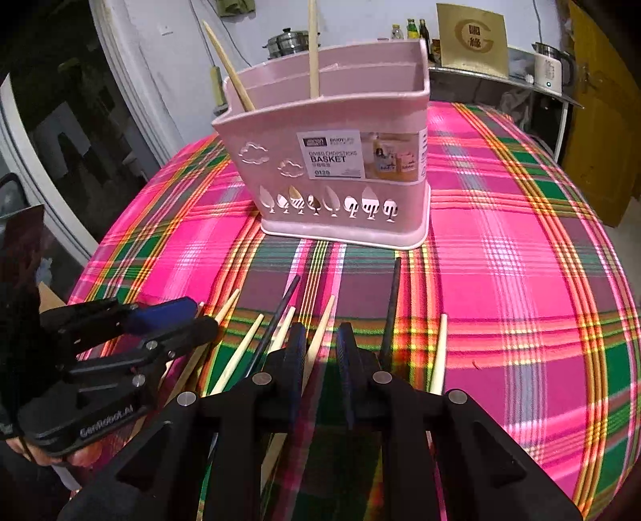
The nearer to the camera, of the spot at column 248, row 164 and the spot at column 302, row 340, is the spot at column 302, row 340.
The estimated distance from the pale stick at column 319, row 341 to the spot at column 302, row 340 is 1.8 inches.
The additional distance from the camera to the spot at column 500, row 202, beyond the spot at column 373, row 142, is 2.3 inches.
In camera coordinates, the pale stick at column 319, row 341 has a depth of 5.7 inches.
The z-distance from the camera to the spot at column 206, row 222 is 10.2 inches.
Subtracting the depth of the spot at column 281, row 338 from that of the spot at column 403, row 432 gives -3.8 inches.
